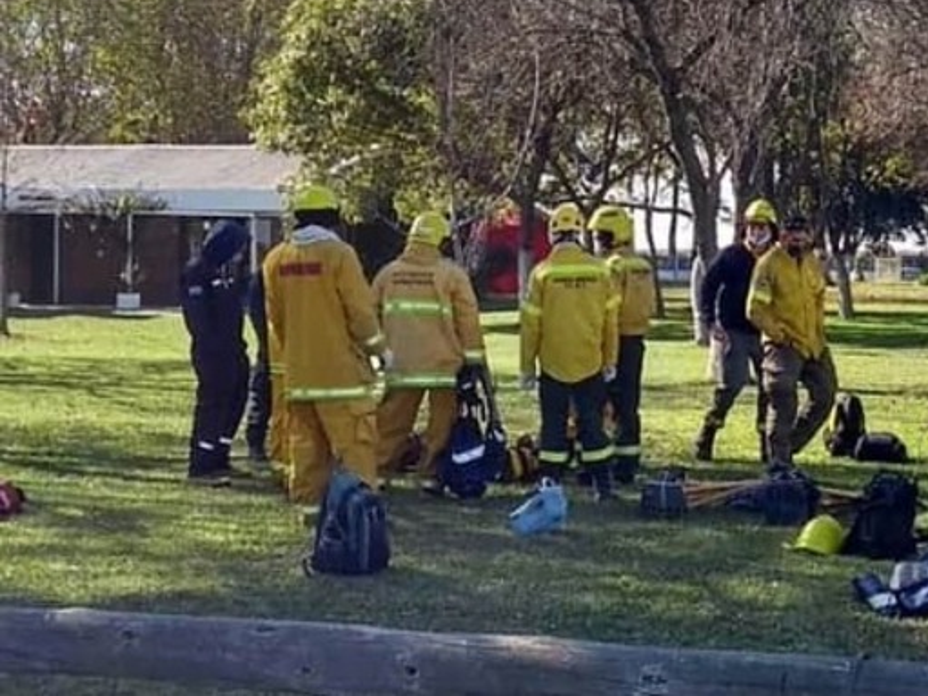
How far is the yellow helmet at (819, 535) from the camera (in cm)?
1027.3
